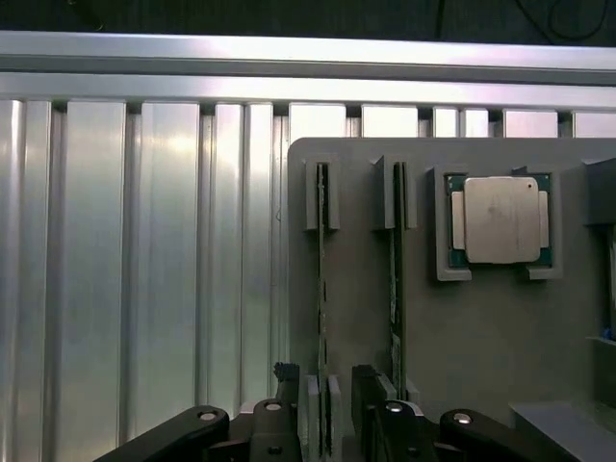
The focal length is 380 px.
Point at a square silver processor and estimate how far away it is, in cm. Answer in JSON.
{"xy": [501, 204], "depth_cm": 18.6}
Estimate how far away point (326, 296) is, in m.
0.195
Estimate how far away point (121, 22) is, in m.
1.039
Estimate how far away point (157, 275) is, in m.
0.202
